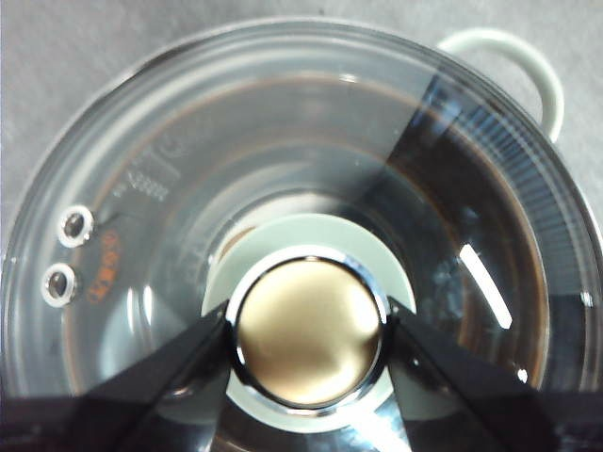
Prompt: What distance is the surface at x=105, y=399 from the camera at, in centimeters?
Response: 8.3cm.

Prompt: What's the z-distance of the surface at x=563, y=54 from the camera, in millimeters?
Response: 331mm.

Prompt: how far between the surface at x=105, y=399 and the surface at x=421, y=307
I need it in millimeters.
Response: 182mm.

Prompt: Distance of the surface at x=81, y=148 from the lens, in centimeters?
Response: 18.2cm.

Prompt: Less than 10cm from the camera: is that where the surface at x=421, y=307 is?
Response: No.

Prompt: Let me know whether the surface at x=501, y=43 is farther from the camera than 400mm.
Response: No.

